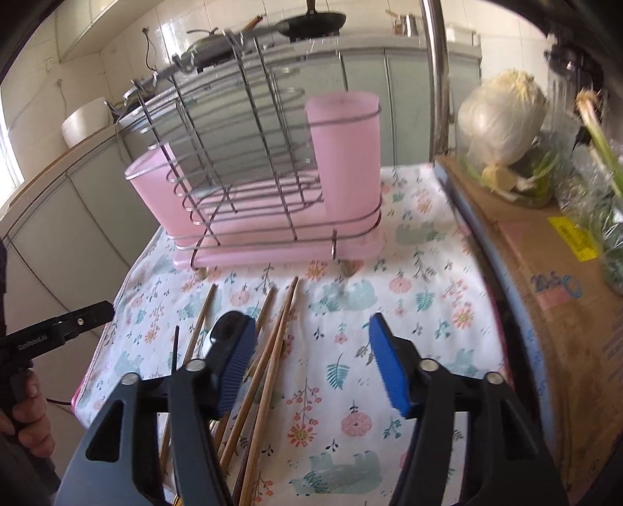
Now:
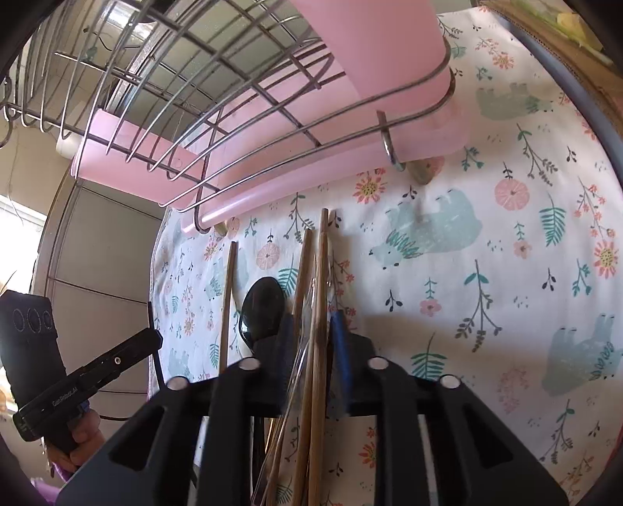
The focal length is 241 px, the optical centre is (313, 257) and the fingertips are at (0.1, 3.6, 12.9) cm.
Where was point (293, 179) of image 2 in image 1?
[271, 254]
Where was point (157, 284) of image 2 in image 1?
[125, 297]
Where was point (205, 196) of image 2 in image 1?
[205, 245]
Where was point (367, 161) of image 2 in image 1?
[319, 254]
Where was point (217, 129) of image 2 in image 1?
[232, 205]
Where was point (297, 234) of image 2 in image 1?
[264, 289]
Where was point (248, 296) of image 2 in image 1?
[219, 321]
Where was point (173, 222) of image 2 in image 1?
[158, 254]
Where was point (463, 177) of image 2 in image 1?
[372, 274]
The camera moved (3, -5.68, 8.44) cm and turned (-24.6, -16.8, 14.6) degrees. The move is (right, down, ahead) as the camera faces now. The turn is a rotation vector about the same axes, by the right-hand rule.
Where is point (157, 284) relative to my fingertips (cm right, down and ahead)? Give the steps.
In image 1: (125, 297)
Lens distortion: too large to triangulate
Depth ≈ 28.2 cm
Right of the camera ≈ -21.7 cm
Down from the camera ≈ 3.8 cm
From the fingertips = (right, down, depth) - fingertips = (-21.7, 3.8, 28.2) - (0.1, 3.6, 12.9) = (-21.8, 0.2, 15.3) cm
Is that point where the fingertips would close? no
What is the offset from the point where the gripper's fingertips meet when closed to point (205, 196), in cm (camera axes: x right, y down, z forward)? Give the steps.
In image 1: (205, 245)
Lens distortion: small
Without the rotation = (205, 245) rotated by (24.6, 16.8, -14.6) degrees = (263, 159)
Parallax in x = 263 - 205 = 58 px
Pixels from centre = 263 - 313 = -50 px
Depth = (focal length × move right - pixels from centre × move ahead) / parallax = (241 × 3 - (-50) × 8.44) / 58 = (723 - (-422)) / 58 = 1145 / 58 = 19.7 cm
Right of the camera ≈ -9.8 cm
Down from the camera ≈ -5.5 cm
From the fingertips = (right, down, depth) - fingertips = (-9.8, -5.5, 19.7) - (0.1, 3.6, 12.9) = (-9.9, -9.1, 6.8) cm
Is that point where the fingertips would close? no
